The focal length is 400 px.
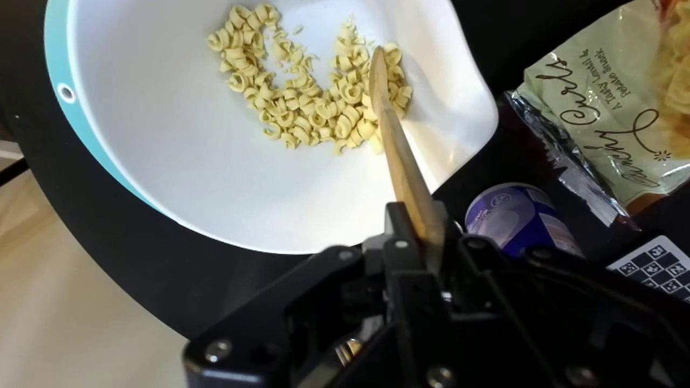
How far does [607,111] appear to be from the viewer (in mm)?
392

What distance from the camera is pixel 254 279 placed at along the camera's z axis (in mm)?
629

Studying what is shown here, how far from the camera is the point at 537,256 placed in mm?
120

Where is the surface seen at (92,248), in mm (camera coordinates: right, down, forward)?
(-404, 85, 626)

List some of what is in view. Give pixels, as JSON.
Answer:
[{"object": "white bowl", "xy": [162, 140]}, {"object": "wooden spoon", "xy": [399, 145]}]

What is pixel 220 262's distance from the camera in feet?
2.015

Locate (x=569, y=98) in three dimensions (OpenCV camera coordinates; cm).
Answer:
(21.8, -9.5, 39.0)

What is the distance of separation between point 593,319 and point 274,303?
0.088 m

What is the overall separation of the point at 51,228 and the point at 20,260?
0.132 meters

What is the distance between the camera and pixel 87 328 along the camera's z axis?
3.005 feet

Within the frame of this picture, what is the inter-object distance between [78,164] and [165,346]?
549 millimetres

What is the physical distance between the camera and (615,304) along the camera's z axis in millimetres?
102

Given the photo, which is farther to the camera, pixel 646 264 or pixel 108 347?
pixel 108 347

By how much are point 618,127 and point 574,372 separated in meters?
0.410

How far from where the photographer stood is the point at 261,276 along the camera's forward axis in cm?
62.2

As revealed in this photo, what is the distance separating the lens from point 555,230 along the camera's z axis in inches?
16.01

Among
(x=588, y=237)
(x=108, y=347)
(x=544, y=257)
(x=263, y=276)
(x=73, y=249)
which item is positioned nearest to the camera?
(x=544, y=257)

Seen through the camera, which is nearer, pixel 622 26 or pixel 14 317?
pixel 622 26
